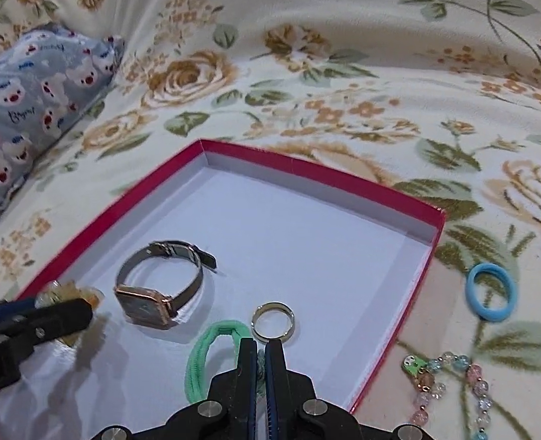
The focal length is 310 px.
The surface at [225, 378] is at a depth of 0.09 m.
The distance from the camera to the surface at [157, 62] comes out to 0.48 m.
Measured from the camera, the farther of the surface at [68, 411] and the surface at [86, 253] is the surface at [86, 253].
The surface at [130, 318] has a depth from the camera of 0.16 m.
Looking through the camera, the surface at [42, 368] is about 0.14 m away.
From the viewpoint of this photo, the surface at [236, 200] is 0.23 m away.
